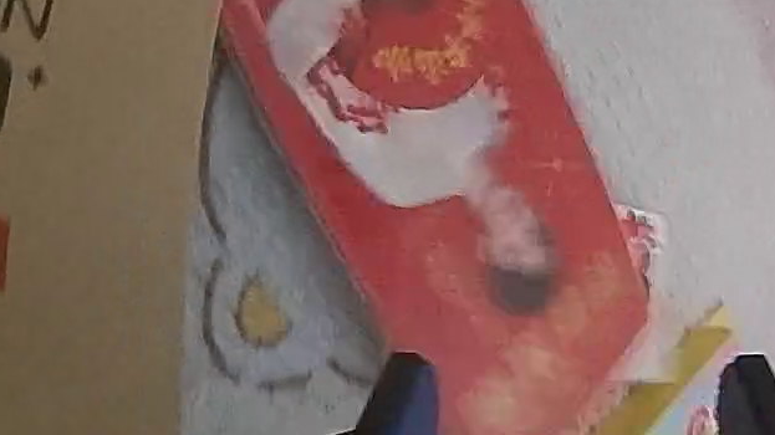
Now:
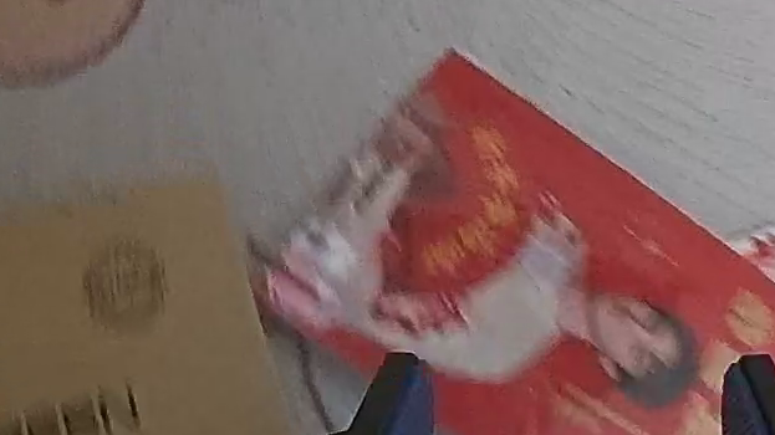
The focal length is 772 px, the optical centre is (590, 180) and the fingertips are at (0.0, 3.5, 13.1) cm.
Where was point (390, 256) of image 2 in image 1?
[348, 32]
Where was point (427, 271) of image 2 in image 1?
[373, 67]
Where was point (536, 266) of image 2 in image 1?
[464, 122]
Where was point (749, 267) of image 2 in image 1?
[619, 233]
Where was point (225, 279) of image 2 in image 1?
out of view
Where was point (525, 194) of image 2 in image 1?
[481, 53]
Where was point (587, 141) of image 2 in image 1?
[543, 43]
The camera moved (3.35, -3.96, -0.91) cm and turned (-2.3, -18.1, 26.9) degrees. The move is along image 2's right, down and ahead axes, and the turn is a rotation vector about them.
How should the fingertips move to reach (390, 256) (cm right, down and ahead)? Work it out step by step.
Match in image 1: (348, 32)
Lens distortion: small
With the camera's turn undone = (348, 32) rotated by (2.3, 18.1, -26.9) degrees = (545, 75)
Disparity in y = 75 - 256 = -181 px
Pixels from centre = 75 - 180 = -105 px
Depth = (focal length * move down - pixels from centre * move ahead) / disparity = (772 * (-3.96) - (-105) * (-0.91)) / (-181) = (-3057.12 - 95.55) / (-181) = -3152.67 / (-181) = 17.4 cm
Right of the camera = (x - centre x) * depth / focal length = (390 - 590) * 17.4 / 772 = -4.5 cm
Down from the camera = (y - centre y) * depth / focal length = (256 - 180) * 17.4 / 772 = 1.7 cm
Offset = (right, down, depth) - fingertips = (-4.5, 1.7, 17.4) - (0.0, 3.5, 13.1) = (-4.5, -1.8, 4.3) cm
Between the fingers? no
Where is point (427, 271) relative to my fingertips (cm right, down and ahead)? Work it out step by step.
Match in image 1: (373, 67)
Lens distortion: small
With the camera's turn undone = (373, 67) rotated by (2.3, 18.1, -26.9) degrees = (580, 93)
Disparity in y = 93 - 271 = -178 px
Pixels from centre = 93 - 180 = -87 px
Depth = (focal length * move down - pixels from centre * move ahead) / disparity = (772 * (-3.96) - (-87) * (-0.91)) / (-178) = (-3057.12 - 79.17) / (-178) = -3136.29 / (-178) = 17.6 cm
Right of the camera = (x - centre x) * depth / focal length = (427 - 590) * 17.6 / 772 = -3.7 cm
Down from the camera = (y - centre y) * depth / focal length = (271 - 180) * 17.6 / 772 = 2.1 cm
Offset = (right, down, depth) - fingertips = (-3.7, 2.1, 17.6) - (0.0, 3.5, 13.1) = (-3.7, -1.4, 4.5) cm
Between the fingers? no
